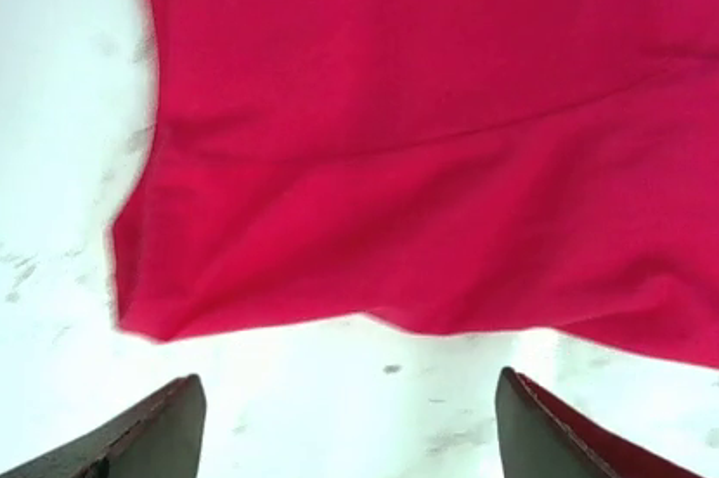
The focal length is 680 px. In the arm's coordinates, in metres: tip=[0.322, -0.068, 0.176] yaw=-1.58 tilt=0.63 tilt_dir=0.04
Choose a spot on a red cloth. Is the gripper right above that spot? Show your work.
Red cloth: pixel (596, 113)
Spot straight below the gripper: (362, 264)
Error right in the picture ~ 0.097 m
Error up in the picture ~ 0.063 m
Picture right, in the arm's axes = (cos(yaw), sin(yaw)) = (cos(-1.58), sin(-1.58)) = (-0.009, -1.000)
Picture up, in the arm's axes = (-sin(yaw), cos(yaw)) = (1.000, -0.009)
Move = error right * picture right + error up * picture up = 0.097 * (-0.009, -1.000) + 0.063 * (1.000, -0.009) = (0.062, -0.098) m
Goal = tip + move = (0.322, -0.068) + (0.062, -0.098) = (0.384, -0.166) m
Length of the move = sqrt(0.062**2 + (-0.098)**2) = 0.116 m
Lined up (within 0.02 m)? 0.116 >= 0.02, so no
